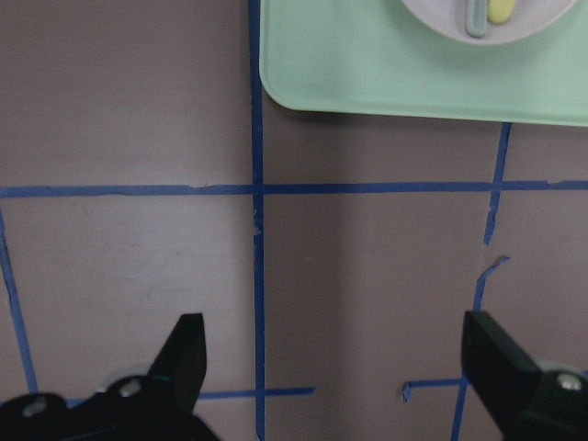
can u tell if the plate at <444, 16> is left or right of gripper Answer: right
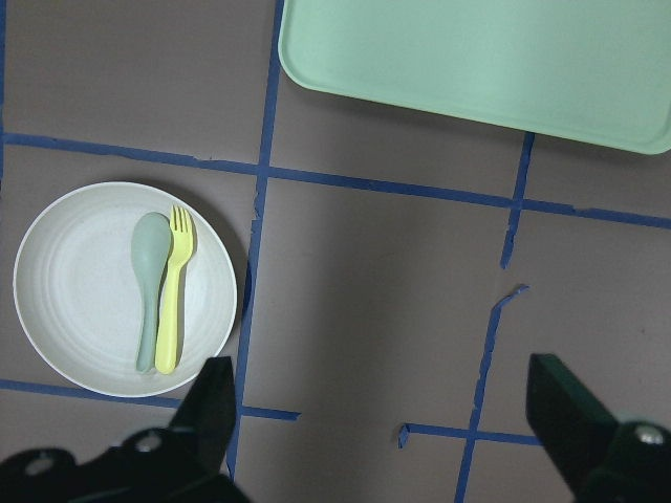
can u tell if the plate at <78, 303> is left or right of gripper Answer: left
